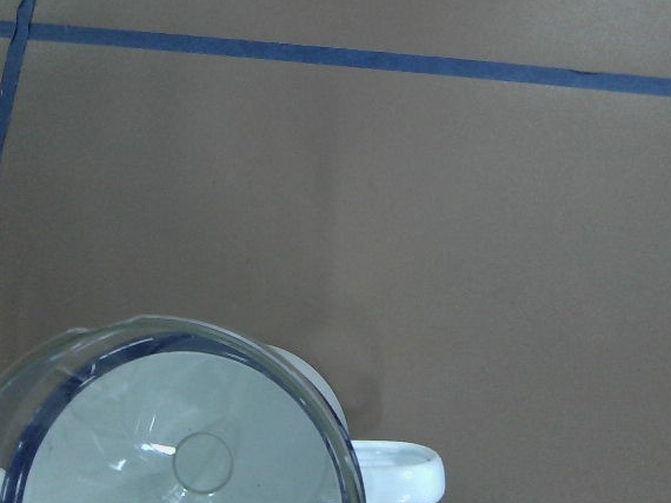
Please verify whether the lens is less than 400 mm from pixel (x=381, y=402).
yes
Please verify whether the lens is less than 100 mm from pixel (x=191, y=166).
no
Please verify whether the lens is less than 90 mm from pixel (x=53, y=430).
no
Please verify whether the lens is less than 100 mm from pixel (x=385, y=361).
no
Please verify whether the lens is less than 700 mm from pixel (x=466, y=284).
yes
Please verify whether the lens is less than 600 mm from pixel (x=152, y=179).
yes
